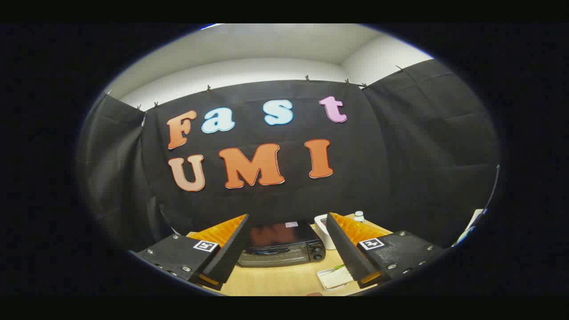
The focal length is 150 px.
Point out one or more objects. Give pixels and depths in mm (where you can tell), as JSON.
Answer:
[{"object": "small white-capped bottle", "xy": [358, 216], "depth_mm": 566}, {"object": "small white plate", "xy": [323, 275]}, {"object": "white container", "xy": [323, 229]}, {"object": "dark toaster oven", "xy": [281, 249], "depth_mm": 397}, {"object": "light wooden table", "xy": [275, 280]}]

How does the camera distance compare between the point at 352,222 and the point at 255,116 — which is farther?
the point at 255,116

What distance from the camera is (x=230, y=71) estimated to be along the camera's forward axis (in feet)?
4.794

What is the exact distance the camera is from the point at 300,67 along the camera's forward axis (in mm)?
1649

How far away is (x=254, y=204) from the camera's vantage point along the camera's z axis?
2.875ft

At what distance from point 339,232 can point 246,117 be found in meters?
0.953

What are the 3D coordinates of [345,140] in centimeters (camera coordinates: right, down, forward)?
(43.7, -16.6, 96.9)

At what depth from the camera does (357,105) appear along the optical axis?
1.010 meters

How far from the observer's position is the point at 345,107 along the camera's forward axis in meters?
1.001

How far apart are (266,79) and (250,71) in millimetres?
275

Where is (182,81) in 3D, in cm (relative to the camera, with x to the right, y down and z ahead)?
(-138.6, -124.0, 131.8)

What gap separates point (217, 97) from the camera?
0.903m

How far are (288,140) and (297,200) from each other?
0.445 metres

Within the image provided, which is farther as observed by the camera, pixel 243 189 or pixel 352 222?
pixel 243 189

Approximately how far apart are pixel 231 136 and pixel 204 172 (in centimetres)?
33.0

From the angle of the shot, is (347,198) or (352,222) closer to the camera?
(352,222)

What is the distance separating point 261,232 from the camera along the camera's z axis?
557 mm

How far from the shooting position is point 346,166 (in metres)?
0.951
